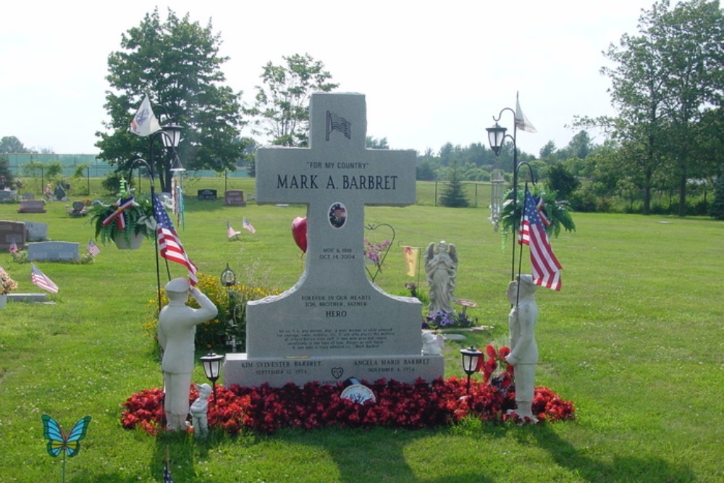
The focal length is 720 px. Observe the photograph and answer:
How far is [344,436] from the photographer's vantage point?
26.8ft

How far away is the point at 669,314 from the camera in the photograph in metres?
16.0

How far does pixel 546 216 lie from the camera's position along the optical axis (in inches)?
425

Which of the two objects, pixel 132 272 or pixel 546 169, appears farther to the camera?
pixel 546 169

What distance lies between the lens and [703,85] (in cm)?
5569

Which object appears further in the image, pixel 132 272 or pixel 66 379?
pixel 132 272

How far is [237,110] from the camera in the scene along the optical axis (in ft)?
184

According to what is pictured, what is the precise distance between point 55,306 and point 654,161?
50540 millimetres

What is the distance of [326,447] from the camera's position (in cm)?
783

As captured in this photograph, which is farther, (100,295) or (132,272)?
(132,272)

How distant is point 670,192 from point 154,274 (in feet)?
169

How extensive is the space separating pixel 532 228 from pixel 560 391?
2532mm

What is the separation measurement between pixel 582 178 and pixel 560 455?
7354 cm

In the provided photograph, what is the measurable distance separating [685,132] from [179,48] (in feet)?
126

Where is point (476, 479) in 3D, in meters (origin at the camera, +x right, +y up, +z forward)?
(1.12, -2.32, 7.08)

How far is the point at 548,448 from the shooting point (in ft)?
25.8

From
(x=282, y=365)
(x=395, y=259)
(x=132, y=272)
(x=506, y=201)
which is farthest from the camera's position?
(x=395, y=259)

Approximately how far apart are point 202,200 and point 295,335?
44.9 meters

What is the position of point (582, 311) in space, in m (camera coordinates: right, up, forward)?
(4.95, -1.58, 16.25)

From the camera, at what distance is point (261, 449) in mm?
7730

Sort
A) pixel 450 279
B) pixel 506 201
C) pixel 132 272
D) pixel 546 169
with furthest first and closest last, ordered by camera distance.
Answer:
pixel 546 169 → pixel 132 272 → pixel 450 279 → pixel 506 201

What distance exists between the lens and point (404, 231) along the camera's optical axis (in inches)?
1406

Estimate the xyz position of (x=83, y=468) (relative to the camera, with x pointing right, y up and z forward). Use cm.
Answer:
(-276, -226, 718)
